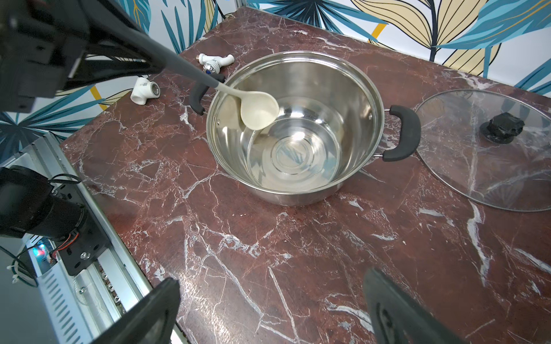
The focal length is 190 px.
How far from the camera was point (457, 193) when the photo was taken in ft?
1.046

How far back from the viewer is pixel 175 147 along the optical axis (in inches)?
17.32

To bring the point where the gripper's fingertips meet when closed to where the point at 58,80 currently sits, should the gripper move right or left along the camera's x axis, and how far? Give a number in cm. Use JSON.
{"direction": "left", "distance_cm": 14.0}

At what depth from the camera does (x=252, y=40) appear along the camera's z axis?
23.44 inches

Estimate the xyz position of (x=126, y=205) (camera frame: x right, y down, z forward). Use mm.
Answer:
(-290, 68, 387)

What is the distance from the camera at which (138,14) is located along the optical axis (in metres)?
0.539

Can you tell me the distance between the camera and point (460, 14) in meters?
0.402

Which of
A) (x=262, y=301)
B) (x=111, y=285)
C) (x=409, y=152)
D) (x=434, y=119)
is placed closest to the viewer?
(x=409, y=152)

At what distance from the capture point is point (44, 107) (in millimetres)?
496

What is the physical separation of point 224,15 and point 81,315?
2.895 feet

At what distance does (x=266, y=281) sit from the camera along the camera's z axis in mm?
297

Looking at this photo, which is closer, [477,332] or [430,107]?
[477,332]

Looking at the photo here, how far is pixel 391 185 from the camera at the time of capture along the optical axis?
33.9cm

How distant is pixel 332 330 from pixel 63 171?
0.624m

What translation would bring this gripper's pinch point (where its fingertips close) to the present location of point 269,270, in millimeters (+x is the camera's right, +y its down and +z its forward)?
(-2, 98, 207)

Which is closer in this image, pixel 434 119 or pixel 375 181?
pixel 375 181

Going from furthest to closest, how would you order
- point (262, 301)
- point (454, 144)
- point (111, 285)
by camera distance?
point (454, 144) > point (111, 285) > point (262, 301)

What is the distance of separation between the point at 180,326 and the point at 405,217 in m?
0.380

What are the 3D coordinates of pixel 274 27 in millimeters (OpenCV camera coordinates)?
(12, -419, 614)

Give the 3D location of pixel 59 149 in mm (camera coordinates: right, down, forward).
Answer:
(-528, -45, 483)

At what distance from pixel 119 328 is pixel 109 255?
38.2cm

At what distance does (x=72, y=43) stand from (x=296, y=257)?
1.041ft

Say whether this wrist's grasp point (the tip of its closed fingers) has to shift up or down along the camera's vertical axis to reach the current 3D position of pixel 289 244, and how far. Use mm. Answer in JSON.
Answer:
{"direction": "down", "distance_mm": 65}

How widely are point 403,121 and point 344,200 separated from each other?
146 mm

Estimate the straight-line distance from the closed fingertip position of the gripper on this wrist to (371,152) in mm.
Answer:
202

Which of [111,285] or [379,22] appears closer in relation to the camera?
[111,285]

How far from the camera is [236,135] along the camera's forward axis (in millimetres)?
367
